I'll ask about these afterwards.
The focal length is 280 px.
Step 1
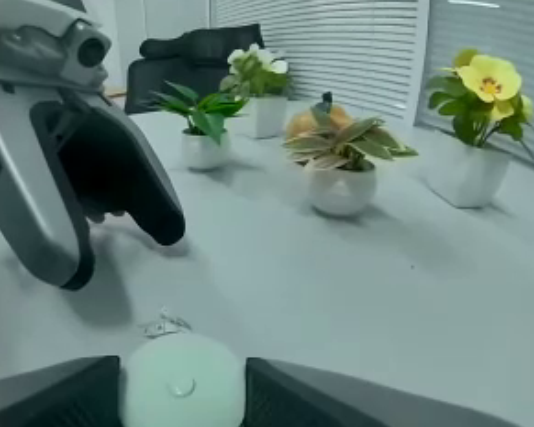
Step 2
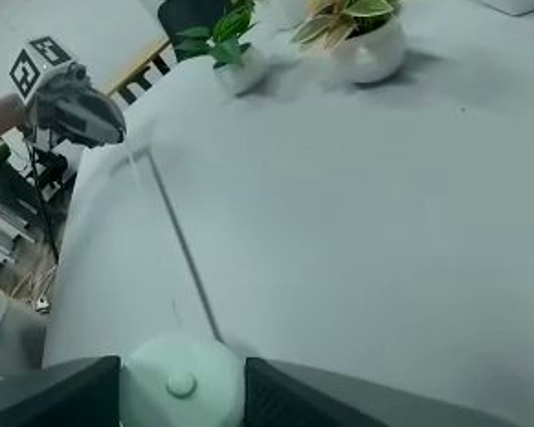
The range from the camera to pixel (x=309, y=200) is 17.8 cm.
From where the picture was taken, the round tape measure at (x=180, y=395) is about 8.9 cm away.
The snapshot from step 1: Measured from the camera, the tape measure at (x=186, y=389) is 9.8 cm away.
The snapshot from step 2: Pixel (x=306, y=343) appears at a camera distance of 12.3 cm.
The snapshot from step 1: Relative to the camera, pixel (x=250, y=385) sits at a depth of 10.2 cm.
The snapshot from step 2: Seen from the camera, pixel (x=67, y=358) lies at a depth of 17.2 cm.
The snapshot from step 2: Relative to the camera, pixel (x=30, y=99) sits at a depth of 26.7 cm.
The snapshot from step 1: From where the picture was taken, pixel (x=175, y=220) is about 15.9 cm away.
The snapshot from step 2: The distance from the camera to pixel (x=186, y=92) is 46.4 cm.
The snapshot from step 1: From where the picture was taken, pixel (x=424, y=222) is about 25.9 cm away.
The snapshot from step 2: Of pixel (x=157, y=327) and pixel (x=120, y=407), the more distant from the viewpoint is pixel (x=157, y=327).
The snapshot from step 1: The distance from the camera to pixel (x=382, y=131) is 20.6 cm.
